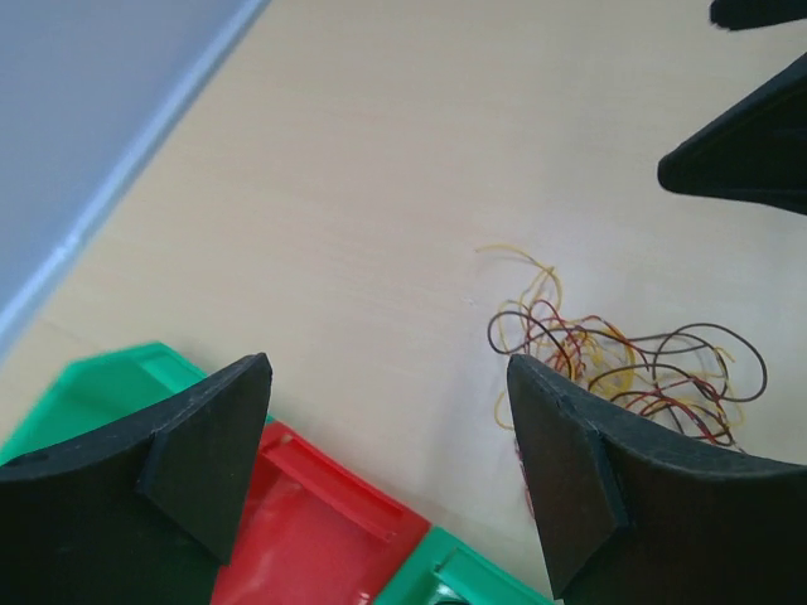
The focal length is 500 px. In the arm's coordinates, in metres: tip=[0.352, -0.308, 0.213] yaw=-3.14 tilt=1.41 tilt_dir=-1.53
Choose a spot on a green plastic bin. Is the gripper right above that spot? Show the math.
Green plastic bin: pixel (444, 567)
Where the gripper would land: (467, 479)
Error right in the picture ≈ -0.009 m
Error up in the picture ≈ -0.051 m
Picture right, in the arm's axes = (cos(yaw), sin(yaw)) = (cos(-3.14), sin(-3.14)) = (-1.000, -0.002)
Picture up, in the arm's axes = (-sin(yaw), cos(yaw)) = (0.002, -1.000)
Move = error right × picture right + error up × picture up = -0.009 × (-1.000, -0.002) + (-0.051) × (0.002, -1.000) = (0.009, 0.051) m
Target = tip + move = (0.352, -0.308) + (0.009, 0.051) = (0.361, -0.257) m
Distance to move = √(0.009² + 0.051²) = 0.052 m
Lined up (within 0.02 m)? 0.052 ≥ 0.02, so no
